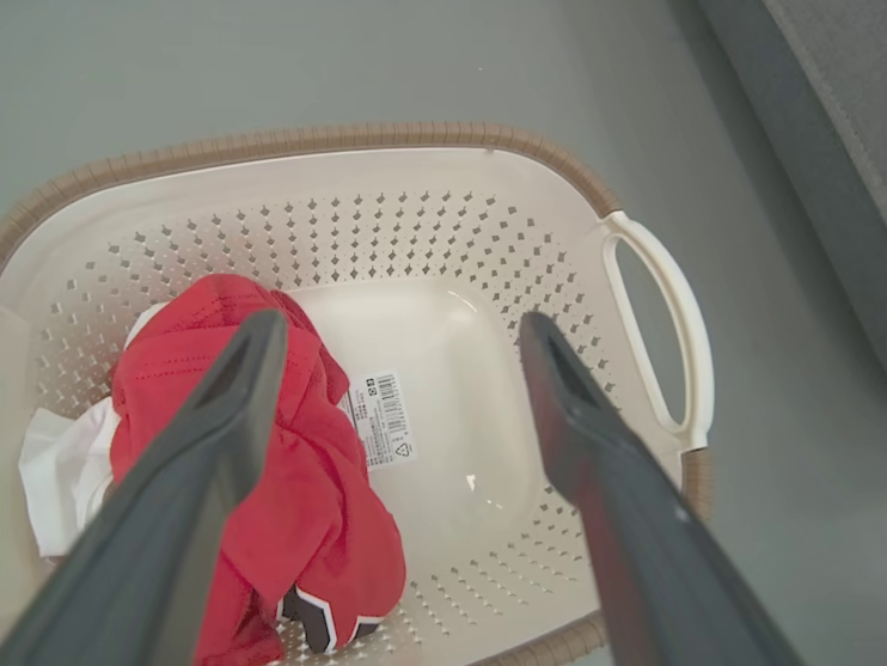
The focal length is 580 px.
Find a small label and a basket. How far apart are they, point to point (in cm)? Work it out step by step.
Small label: at (374, 401), depth ≈ 39.0 cm
Basket: at (433, 227), depth ≈ 35.9 cm
Gap across the image ≈ 11.8 cm
Depth gap = 39.0 - 35.9 = 3.1 cm
Total distance = √(gap across the image² + depth gap²) = √(11.8² + 3.1²) = 12.2 cm
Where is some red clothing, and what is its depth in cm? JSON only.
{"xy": [311, 532], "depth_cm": 26.1}
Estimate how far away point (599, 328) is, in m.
0.315
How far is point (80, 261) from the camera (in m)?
0.271
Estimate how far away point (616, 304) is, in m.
0.303
